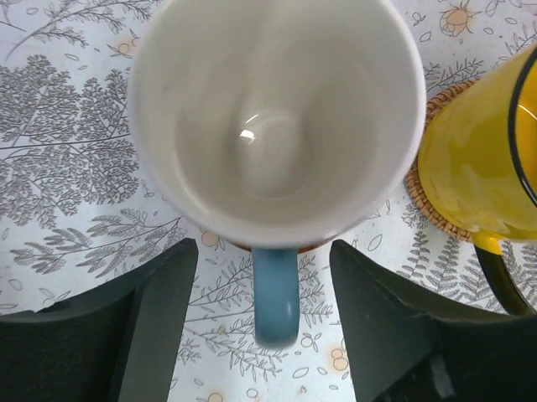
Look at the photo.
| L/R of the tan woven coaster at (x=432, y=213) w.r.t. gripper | right |
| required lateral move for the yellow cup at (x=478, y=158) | right |
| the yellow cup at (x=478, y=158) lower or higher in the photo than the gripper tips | higher |
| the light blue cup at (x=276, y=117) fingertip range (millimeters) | 60 |
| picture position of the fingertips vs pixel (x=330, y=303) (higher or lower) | higher |
